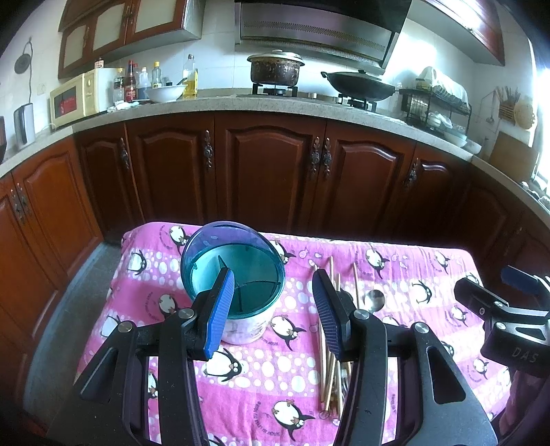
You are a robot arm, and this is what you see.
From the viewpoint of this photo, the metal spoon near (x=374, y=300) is 33.7 cm away.
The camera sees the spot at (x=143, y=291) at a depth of 31.1 cm.
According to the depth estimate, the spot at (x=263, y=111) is 65.2 cm from the camera.
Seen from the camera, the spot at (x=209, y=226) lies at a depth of 25.9 cm.
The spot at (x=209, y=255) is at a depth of 27.1 cm.
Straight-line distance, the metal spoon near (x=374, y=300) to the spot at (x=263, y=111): 65.1 cm.
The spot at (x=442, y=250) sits 38.8 cm from the camera.
